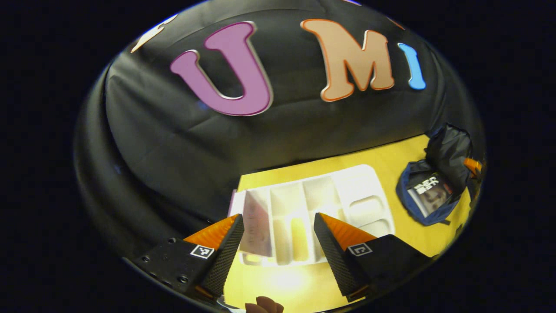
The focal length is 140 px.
Compute the depth of point (184, 144) in camera coordinates. Roughly is fine.
=> The estimated depth of point (184, 144) from the camera is 17 inches.
closer one? point (349, 234) / the white bookshelf at (365, 191)
=> Of point (349, 234) and the white bookshelf at (365, 191), nearest the camera position is point (349, 234).
distance from camera to point (228, 222)? Roughly is fine.
=> The distance from the camera to point (228, 222) comes out to 5 inches.
I'd like the distance from the camera to point (210, 184). Roughly is fine.
=> Relative to the camera, point (210, 184) sits at a depth of 22 inches.
what's the real distance the white bookshelf at (365, 191) to point (365, 246)
Roughly is fine.
=> A string stretched from the white bookshelf at (365, 191) to point (365, 246) would measure 10 inches.
Between point (210, 184) and point (349, 234), how far is it? Roughly is fine.
=> In the real scene, point (349, 234) and point (210, 184) are separated by 24 inches, point to point.
Point (365, 246) vs point (191, 162), which is nearer the lens?
=> Looking at point (365, 246) and point (191, 162), the camera sits closer to point (365, 246).
Please report the distance between the lens and point (180, 150). Roughly is fine.
=> Looking through the camera, point (180, 150) is about 17 inches away.
